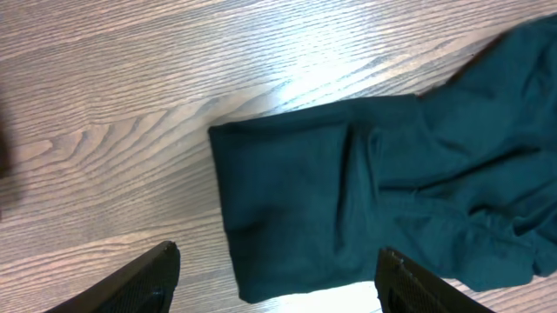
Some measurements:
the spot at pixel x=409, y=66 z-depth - 303 mm
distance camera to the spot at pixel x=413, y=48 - 301 mm
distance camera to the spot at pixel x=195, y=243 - 327 mm
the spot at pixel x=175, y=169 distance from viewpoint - 312 mm
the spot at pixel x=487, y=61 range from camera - 294 mm
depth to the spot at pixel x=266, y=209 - 316 mm
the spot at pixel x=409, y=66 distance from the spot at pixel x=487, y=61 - 79 mm
